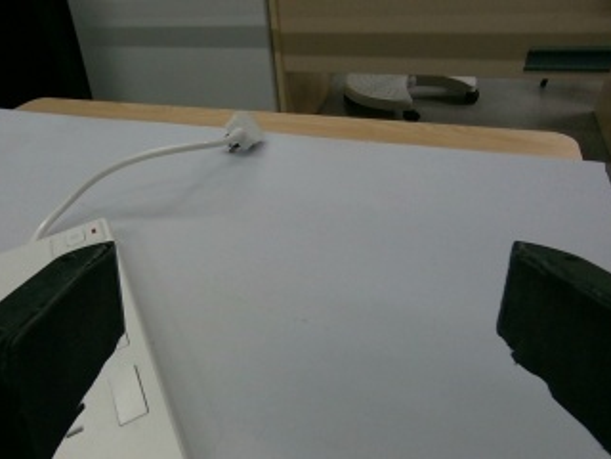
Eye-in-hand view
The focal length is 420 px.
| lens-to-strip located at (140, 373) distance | 201 mm |
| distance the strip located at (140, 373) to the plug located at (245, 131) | 265 mm |
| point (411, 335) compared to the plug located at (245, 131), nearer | point (411, 335) |
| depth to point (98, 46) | 1639 mm |
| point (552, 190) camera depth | 339 mm |
